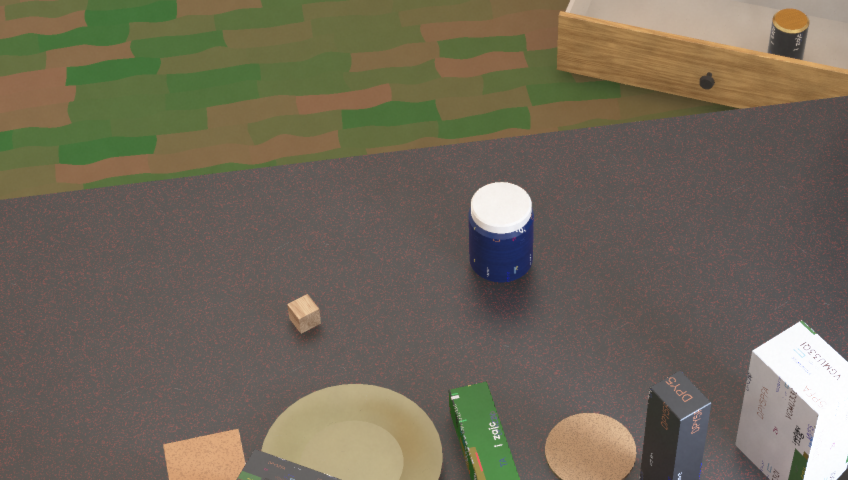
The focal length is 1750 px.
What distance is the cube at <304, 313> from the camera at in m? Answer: 1.98 metres
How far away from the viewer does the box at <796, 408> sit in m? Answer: 1.73 metres
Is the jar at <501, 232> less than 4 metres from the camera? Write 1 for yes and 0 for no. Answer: 1
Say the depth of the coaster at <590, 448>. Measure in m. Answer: 1.88 metres
